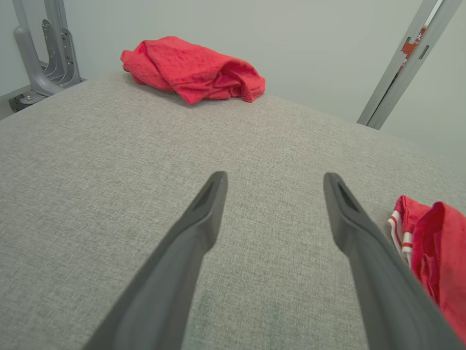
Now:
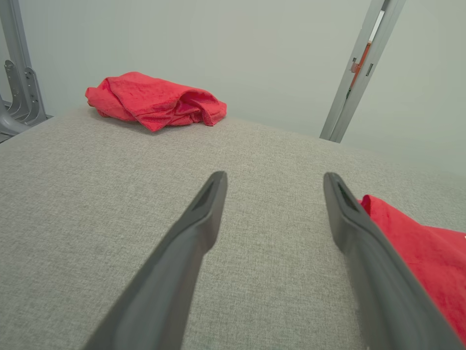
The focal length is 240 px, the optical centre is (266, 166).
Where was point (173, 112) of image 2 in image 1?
[212, 84]
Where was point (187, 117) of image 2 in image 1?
[226, 90]
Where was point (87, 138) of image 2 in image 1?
[121, 106]
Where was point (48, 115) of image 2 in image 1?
[82, 78]
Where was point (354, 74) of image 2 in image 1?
[405, 55]
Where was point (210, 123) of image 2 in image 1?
[249, 99]
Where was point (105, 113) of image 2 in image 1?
[140, 80]
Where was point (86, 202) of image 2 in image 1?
[119, 177]
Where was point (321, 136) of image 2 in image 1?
[359, 119]
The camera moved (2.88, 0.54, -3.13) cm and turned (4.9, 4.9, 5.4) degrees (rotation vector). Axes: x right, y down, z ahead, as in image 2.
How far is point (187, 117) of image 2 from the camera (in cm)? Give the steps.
Match in image 1: (226, 90)
Lens distortion: small
With the camera's turn undone = (226, 90) rotated by (-4.9, -4.9, -5.4) degrees = (200, 116)
Disparity in x = 200 - 187 = 13 px
Pixels from centre = 200 - 266 = -66 px
Depth = (focal length × move right - pixels from centre × move ahead) / disparity = (240 × 2.88 - (-66) × (-3.13)) / 13 = (691.2 - 206.58) / 13 = 484.62 / 13 = 37.3 cm
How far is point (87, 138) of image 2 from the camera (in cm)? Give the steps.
Match in image 1: (121, 106)
Lens distortion: small
With the camera's turn undone = (121, 106) rotated by (-4.9, -4.9, -5.4) degrees = (90, 140)
Disparity in x = 90 - 87 = 3 px, too small to triangulate
Estimated depth ≈ 30.8 cm
